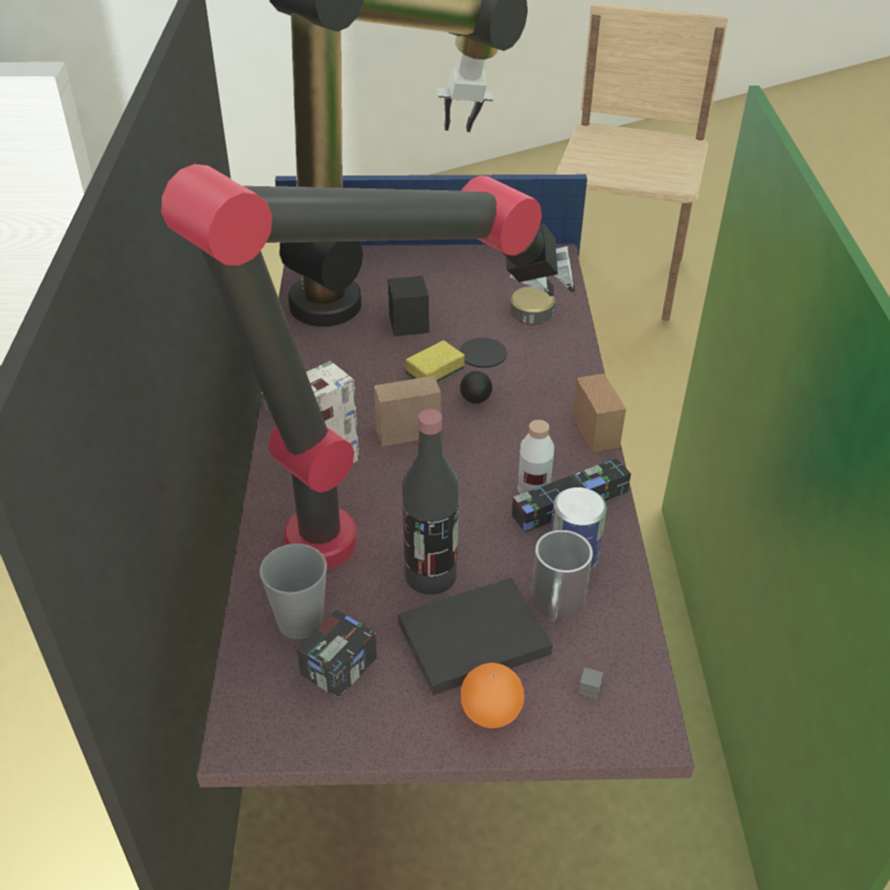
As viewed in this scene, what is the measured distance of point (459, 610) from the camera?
1.431 m

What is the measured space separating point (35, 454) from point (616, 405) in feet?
3.092

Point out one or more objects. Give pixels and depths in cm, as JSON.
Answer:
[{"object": "box", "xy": [408, 305], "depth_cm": 190.8}, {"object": "cube", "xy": [590, 683], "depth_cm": 134.1}]

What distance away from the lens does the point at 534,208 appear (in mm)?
1394

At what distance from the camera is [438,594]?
148.3 centimetres

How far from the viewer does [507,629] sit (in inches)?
55.40

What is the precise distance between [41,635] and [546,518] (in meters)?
0.770

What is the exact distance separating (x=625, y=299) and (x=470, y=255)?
57.73 inches

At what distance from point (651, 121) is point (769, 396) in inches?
117.72

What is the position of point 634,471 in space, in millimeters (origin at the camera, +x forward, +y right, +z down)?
(2881, 526, 73)

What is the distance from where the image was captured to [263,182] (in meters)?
3.827

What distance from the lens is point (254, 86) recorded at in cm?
358.8

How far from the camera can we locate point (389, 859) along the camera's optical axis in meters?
2.042

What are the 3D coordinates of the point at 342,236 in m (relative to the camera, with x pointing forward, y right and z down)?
(1.212, -0.120, -0.244)

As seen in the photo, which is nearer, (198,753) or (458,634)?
(458,634)

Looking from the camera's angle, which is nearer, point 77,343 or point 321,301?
point 77,343

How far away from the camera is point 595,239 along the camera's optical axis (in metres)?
3.807
